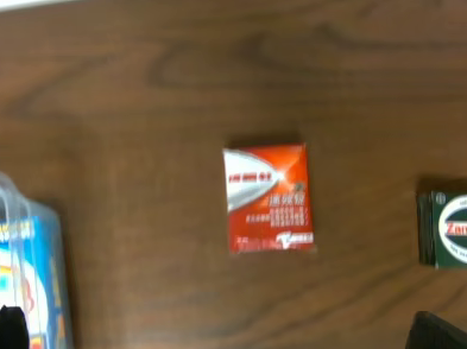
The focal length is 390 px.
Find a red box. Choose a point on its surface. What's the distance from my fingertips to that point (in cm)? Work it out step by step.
Where the fingertips would meet: at (215, 341), depth ≈ 9.5 cm
Red box: at (265, 170), depth ≈ 31.8 cm
Ahead = object depth − fingertip depth = 31.8 − 9.5 = 22.3 cm
Right of the fingertips ≈ 4.1 cm
Down from the fingertips ≈ -5.9 cm
Distance = √(ahead² + right² + down²) = √(22.3² + 4.1² + (-5.9)²) = 23.4 cm
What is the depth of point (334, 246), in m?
0.343
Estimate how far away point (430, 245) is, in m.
0.325
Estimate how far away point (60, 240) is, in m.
0.341
